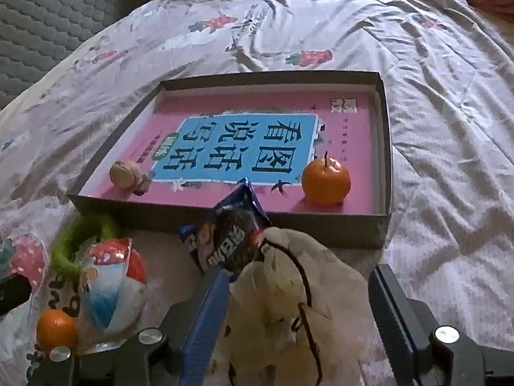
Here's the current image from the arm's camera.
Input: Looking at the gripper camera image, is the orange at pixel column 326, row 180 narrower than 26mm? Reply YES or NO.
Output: NO.
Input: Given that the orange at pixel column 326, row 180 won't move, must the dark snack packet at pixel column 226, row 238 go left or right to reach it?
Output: Right.
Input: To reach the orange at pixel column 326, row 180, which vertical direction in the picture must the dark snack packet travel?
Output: Up.
